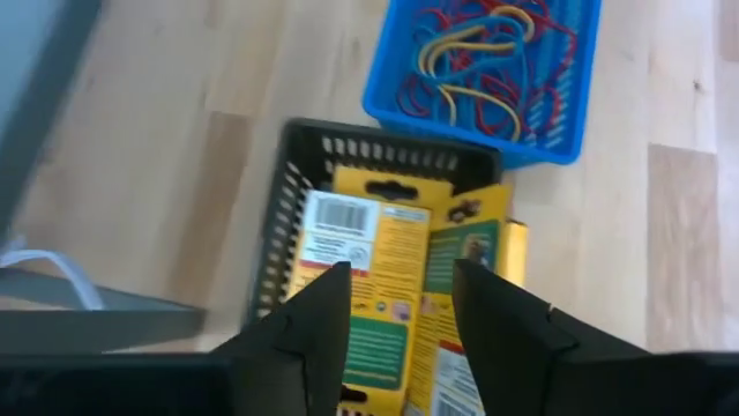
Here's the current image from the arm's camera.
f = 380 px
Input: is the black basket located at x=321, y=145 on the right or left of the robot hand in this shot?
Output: left
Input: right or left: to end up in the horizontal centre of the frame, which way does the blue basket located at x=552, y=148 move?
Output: left
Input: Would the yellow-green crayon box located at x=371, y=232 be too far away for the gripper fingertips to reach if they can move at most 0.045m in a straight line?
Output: yes
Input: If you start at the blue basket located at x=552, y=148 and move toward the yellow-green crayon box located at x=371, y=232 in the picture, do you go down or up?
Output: down
